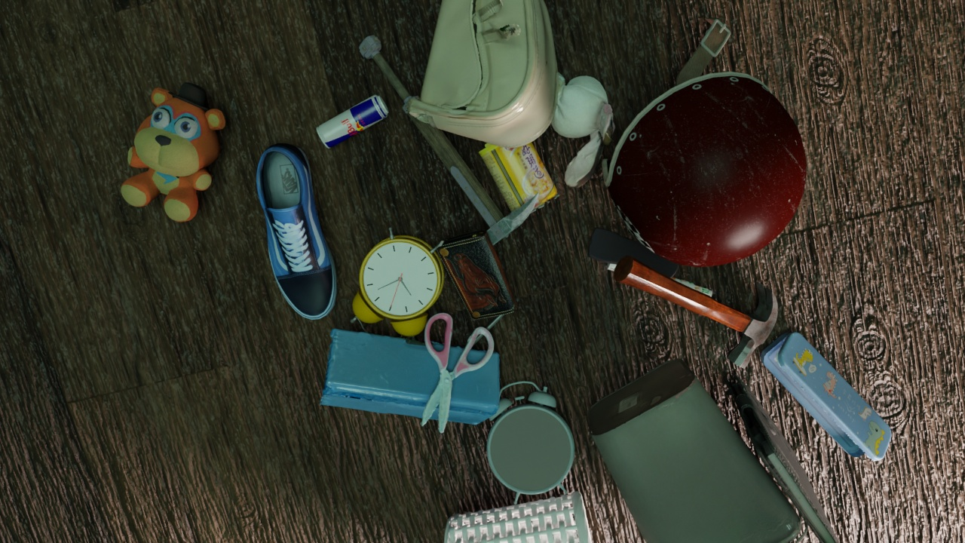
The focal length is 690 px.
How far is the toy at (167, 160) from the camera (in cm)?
90.5
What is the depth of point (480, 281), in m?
0.915
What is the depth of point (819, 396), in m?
0.911
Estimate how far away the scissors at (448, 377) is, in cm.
90.4
